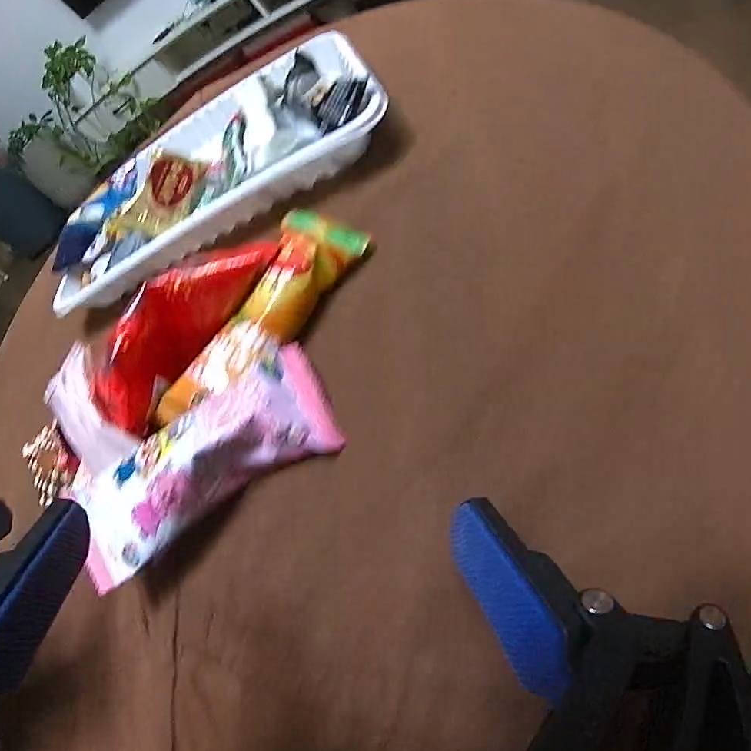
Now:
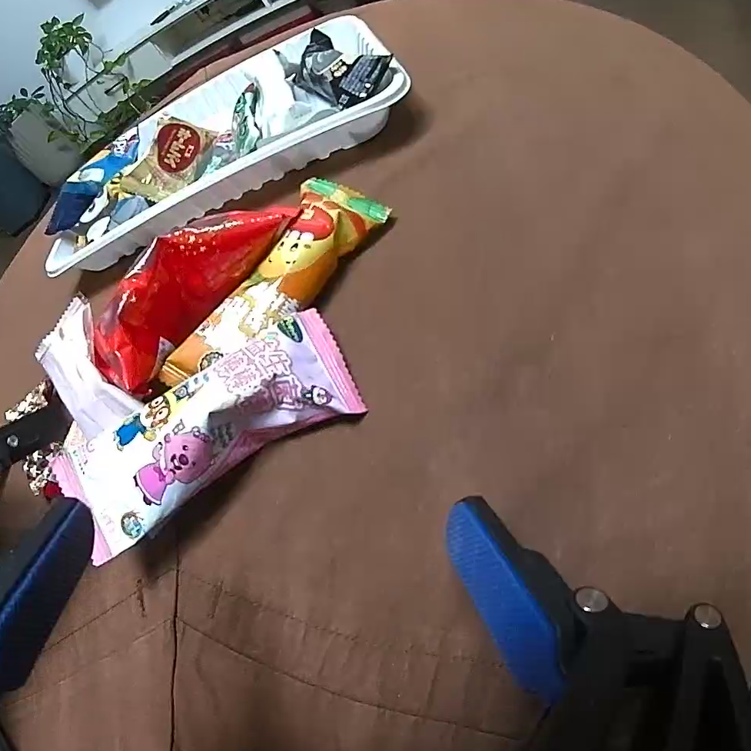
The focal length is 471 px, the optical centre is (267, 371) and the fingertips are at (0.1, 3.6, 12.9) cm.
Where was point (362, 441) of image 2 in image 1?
[341, 472]
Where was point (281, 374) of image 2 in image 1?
[260, 413]
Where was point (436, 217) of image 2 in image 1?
[416, 244]
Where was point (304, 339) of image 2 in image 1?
[283, 376]
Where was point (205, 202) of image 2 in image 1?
[197, 238]
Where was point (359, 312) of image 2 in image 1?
[339, 345]
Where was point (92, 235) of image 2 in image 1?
[95, 272]
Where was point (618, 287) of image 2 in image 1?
[596, 307]
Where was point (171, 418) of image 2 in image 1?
[161, 458]
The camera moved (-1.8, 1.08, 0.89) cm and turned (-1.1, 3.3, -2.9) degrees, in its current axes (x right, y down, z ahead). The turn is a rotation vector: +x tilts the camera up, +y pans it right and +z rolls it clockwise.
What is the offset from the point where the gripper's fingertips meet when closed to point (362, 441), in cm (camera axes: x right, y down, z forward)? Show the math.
Same point in image 1: (341, 472)
Lens distortion: small
Corrected for the turn = (341, 472) rotated by (1.1, -3.3, 2.9) degrees = (308, 465)
Disparity in x = 308 - 362 = -54 px
Pixels from centre = 308 - 267 = 41 px
Depth = (focal length · move right - pixels from centre · move ahead) / disparity = (471 · (-1.8) - 41 · 0.89) / (-54) = (-847.8 - 36.49) / (-54) = -884.29 / (-54) = 16.4 cm
Right of the camera = (x - centre x) · depth / focal length = (362 - 267) · 16.4 / 471 = 3.3 cm
Down from the camera = (y - centre y) · depth / focal length = (441 - 371) · 16.4 / 471 = 2.4 cm
Offset = (right, down, depth) - fingertips = (3.3, 2.4, 16.4) - (0.1, 3.6, 12.9) = (3.2, -1.2, 3.5) cm
Between the fingers? no
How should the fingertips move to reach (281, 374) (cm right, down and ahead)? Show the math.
Same point in image 1: (260, 413)
Lens distortion: small
Corrected for the turn = (260, 413) rotated by (1.1, -3.3, 2.9) degrees = (231, 403)
Disparity in x = 231 - 281 = -50 px
Pixels from centre = 231 - 267 = -36 px
Depth = (focal length · move right - pixels from centre · move ahead) / disparity = (471 · (-1.8) - (-36) · 0.89) / (-50) = (-847.8 - (-32.04)) / (-50) = -815.76 / (-50) = 16.3 cm
Right of the camera = (x - centre x) · depth / focal length = (281 - 267) · 16.3 / 471 = 0.5 cm
Down from the camera = (y - centre y) · depth / focal length = (374 - 371) · 16.3 / 471 = 0.1 cm
Offset = (right, down, depth) - fingertips = (0.5, 0.1, 16.3) - (0.1, 3.6, 12.9) = (0.4, -3.5, 3.4) cm
Between the fingers? no
